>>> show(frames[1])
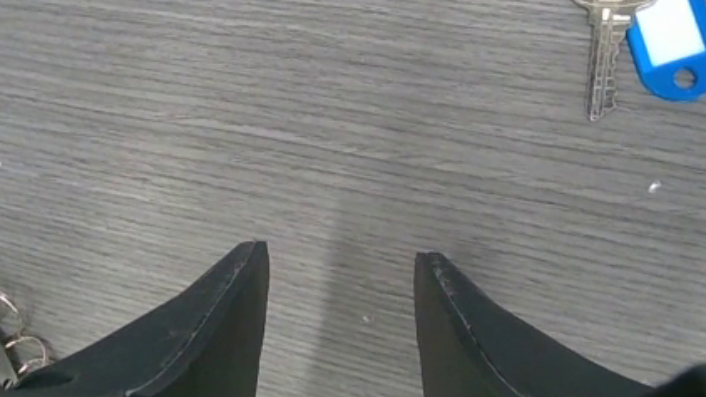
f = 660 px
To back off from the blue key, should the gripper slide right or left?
Left
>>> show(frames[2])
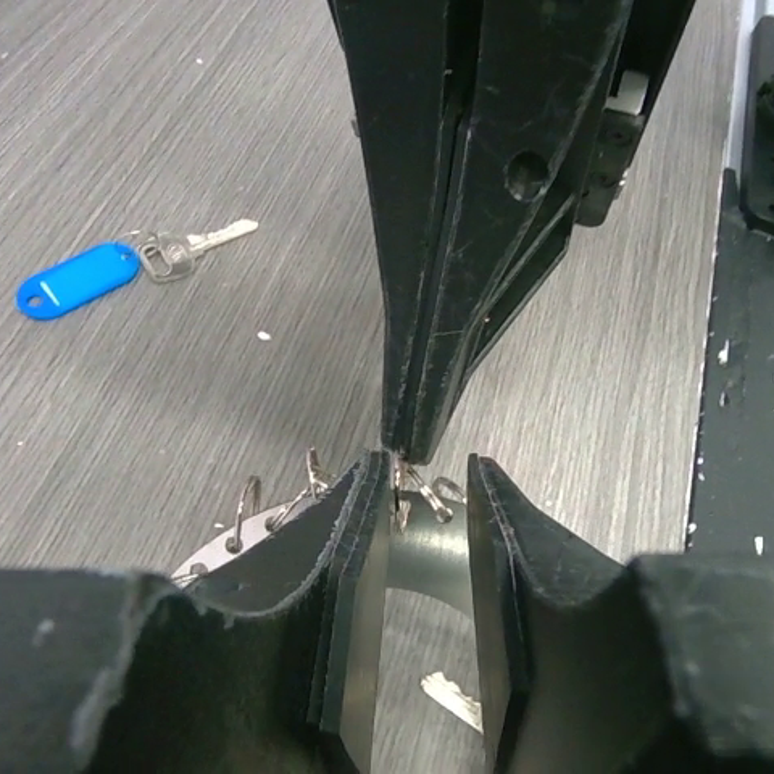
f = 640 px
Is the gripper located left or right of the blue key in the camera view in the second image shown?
Right
